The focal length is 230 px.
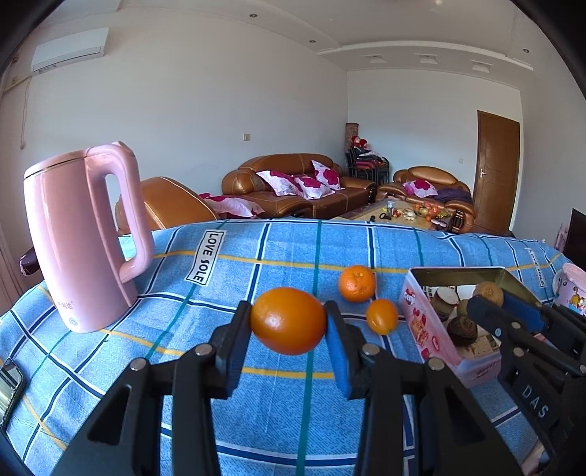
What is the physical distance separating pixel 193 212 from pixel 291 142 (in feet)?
8.363

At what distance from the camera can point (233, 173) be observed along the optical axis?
237.2 cm

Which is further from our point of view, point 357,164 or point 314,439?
point 357,164

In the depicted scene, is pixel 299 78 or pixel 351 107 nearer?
pixel 299 78

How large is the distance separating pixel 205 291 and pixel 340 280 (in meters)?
0.171

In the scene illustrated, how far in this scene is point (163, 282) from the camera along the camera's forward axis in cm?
28.5

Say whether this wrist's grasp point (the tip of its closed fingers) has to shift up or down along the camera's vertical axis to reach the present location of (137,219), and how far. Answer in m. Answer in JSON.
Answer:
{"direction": "up", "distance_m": 0.069}

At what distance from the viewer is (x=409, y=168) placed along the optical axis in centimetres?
327.9

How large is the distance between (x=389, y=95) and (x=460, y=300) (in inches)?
180.68

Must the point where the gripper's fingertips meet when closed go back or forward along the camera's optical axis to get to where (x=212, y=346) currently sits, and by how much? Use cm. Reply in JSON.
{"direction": "back", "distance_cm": 5.3}

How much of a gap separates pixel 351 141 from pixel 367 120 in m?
0.672

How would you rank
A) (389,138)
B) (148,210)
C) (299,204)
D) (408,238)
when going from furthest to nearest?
(389,138) > (299,204) > (148,210) > (408,238)

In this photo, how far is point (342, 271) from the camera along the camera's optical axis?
10.65 inches

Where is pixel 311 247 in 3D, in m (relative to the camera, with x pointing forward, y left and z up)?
(0.314, -0.035, 0.004)

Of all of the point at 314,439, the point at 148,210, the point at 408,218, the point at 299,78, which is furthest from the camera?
the point at 299,78

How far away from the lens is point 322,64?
2.954m

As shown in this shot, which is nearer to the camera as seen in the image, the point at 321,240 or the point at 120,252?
the point at 120,252

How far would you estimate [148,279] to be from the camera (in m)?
0.293

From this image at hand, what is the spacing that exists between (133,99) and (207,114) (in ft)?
2.801

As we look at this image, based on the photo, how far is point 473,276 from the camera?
0.244 metres

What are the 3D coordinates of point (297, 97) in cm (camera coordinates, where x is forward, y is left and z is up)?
(284.7, -17.0, 232.6)

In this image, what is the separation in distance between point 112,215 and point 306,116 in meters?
3.573

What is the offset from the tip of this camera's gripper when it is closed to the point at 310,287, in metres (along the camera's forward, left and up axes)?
(0.153, -0.031, -0.013)

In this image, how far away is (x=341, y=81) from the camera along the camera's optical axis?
3.447 meters

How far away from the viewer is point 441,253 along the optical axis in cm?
28.6

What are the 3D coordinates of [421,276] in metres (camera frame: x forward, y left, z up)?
(0.250, -0.173, -0.035)

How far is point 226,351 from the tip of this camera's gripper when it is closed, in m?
0.060
